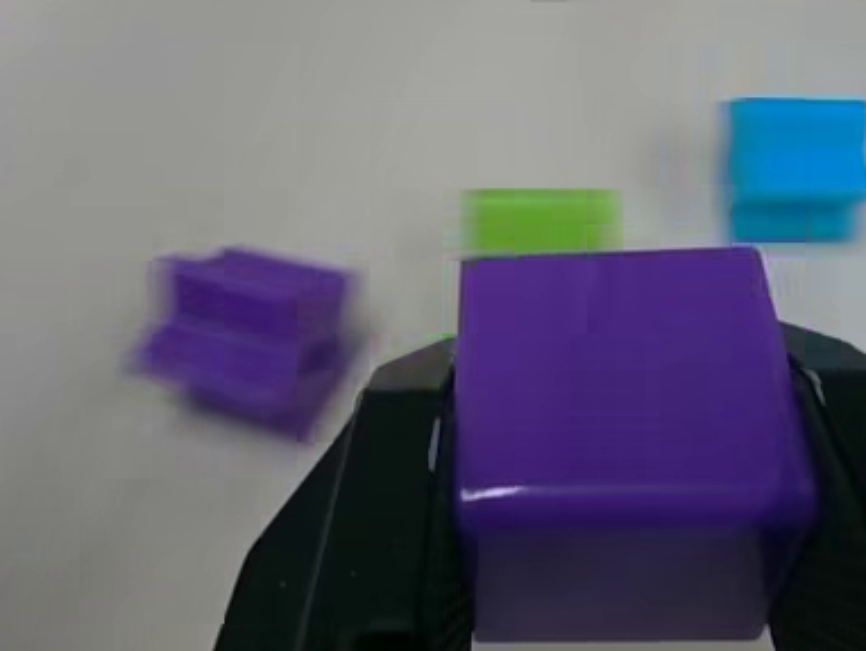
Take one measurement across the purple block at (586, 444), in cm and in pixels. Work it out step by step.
Real size ~ 2.8 cm
Endpoints: (456, 444), (805, 444)
Apparent size = 805 - 456 = 349 px
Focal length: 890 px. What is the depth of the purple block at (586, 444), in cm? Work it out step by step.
Distance = focal length * real size / apparent size = 890 * 2.8 / 349 = 7.1 cm
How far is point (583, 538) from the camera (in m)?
0.070
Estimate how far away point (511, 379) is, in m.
0.075
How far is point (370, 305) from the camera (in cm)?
19.6
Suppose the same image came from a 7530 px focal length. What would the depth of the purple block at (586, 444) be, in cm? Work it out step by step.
Distance = focal length * real size / apparent size = 7530 * 2.8 / 349 = 60.4 cm
